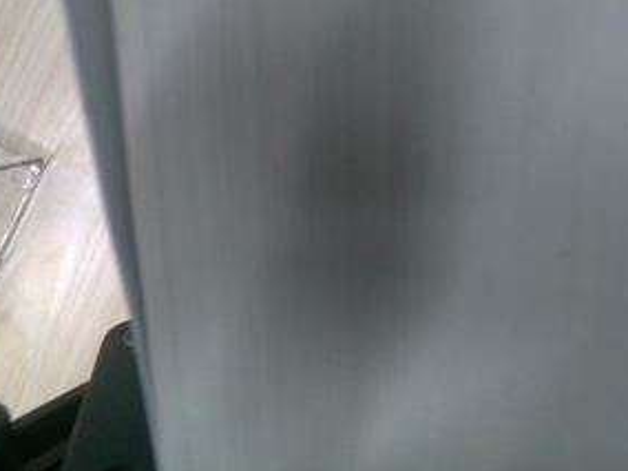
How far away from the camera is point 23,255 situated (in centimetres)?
28.1

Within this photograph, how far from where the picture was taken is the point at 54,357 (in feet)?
0.979

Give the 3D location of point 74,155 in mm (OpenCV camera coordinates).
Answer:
(-144, -48, 273)

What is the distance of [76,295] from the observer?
29.1cm

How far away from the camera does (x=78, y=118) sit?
0.879ft

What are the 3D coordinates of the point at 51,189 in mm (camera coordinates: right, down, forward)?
(-159, -28, 275)

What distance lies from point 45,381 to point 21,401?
23mm

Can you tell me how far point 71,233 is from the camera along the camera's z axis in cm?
28.2

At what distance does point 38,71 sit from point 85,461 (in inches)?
10.61

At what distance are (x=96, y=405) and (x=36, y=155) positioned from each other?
0.831 ft

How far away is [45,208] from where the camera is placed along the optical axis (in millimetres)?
277

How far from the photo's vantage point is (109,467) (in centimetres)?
5.8

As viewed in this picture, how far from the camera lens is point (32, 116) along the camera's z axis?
0.264 m

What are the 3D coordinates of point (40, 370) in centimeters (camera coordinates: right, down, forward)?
(-18.0, 8.9, 29.9)

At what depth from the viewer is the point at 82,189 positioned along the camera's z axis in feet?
0.910
